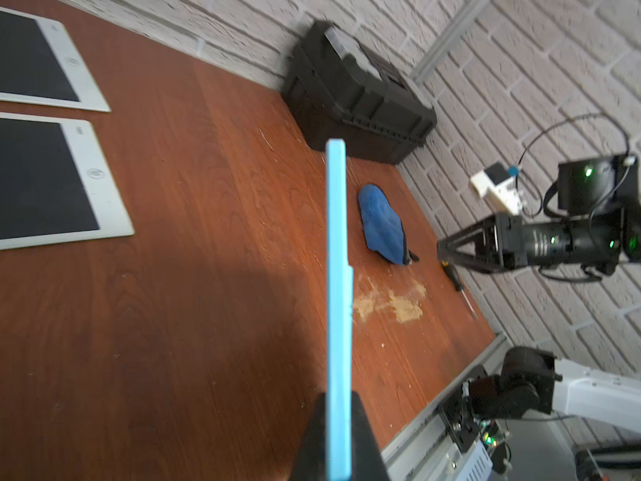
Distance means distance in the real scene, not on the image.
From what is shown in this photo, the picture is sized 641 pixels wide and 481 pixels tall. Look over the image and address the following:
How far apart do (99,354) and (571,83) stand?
2.890ft

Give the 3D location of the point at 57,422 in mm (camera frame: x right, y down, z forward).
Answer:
(-191, 124, 207)

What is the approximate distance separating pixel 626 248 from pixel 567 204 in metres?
0.076

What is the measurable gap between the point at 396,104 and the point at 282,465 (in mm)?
616

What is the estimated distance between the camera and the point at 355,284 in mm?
453

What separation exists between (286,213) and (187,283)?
18.9 cm

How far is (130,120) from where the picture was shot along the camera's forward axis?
1.244ft

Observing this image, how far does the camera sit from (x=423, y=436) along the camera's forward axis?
369mm

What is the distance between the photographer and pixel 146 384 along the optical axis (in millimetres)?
244

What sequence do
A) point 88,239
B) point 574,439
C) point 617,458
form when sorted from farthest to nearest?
point 574,439 > point 617,458 > point 88,239

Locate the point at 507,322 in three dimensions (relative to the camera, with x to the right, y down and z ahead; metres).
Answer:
(0.476, 0.196, 0.647)

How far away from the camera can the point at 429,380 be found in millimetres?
434

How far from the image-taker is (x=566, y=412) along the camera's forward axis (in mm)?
341

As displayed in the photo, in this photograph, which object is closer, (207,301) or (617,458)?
(207,301)

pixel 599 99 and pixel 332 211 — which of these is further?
pixel 599 99

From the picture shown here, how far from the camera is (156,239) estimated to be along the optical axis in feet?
1.033

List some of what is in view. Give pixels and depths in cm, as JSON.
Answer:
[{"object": "worktop", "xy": [169, 292], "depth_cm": 29.4}, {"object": "drawing tablet", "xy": [338, 271], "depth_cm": 6.6}]

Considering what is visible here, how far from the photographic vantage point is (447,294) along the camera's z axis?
612 millimetres
